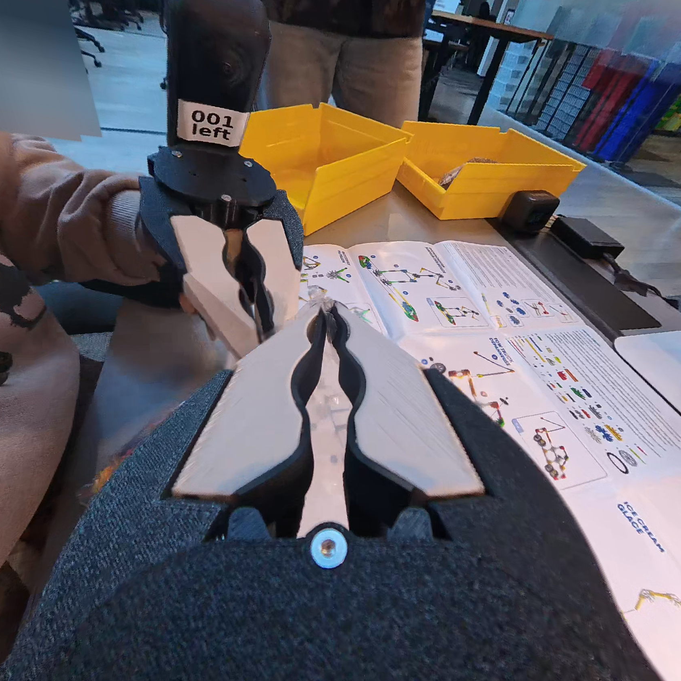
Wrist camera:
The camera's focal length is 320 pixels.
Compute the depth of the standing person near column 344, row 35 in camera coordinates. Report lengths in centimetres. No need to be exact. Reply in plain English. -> Estimated at 73 cm.
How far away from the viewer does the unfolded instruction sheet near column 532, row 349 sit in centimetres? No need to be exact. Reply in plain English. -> It's 39 cm away.
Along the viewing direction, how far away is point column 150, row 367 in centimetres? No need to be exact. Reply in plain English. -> The camera is 29 cm from point column 150, row 367.
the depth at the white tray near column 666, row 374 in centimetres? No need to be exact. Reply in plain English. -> I'd say 39 cm.
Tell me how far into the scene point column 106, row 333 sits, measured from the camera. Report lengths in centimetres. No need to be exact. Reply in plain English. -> 40 cm or so.
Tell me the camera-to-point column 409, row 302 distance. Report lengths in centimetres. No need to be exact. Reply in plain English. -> 40 cm or so.
